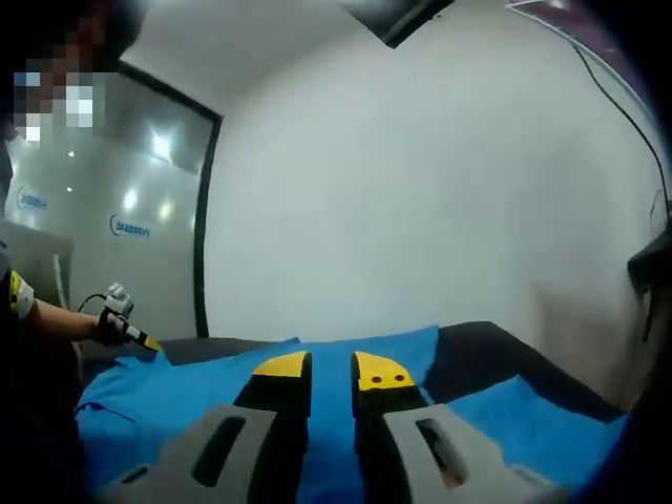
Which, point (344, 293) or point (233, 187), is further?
point (233, 187)

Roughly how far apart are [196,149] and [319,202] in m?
1.086

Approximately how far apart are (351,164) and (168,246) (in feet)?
3.320

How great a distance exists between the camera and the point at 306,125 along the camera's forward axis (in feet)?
2.961

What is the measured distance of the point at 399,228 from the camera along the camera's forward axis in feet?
2.149

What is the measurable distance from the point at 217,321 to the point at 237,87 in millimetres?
1638

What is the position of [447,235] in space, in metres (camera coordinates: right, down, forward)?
(0.327, -0.045, 0.583)

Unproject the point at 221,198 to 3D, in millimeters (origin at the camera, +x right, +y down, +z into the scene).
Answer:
(-643, -297, 1122)

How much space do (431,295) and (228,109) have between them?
1.808m

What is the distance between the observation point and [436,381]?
0.716ft

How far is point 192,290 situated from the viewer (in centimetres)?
105.1

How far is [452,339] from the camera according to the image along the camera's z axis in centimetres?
39.5

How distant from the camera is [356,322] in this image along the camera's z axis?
2.217 ft

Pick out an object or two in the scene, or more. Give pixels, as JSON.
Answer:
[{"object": "glass partition", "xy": [114, 211]}, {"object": "dark panel", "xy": [395, 16]}]

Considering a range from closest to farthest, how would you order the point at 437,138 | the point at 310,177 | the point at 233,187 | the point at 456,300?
1. the point at 456,300
2. the point at 437,138
3. the point at 310,177
4. the point at 233,187

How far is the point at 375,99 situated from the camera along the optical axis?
756 mm

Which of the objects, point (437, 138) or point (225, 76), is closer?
point (437, 138)

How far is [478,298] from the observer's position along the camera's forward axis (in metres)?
0.518
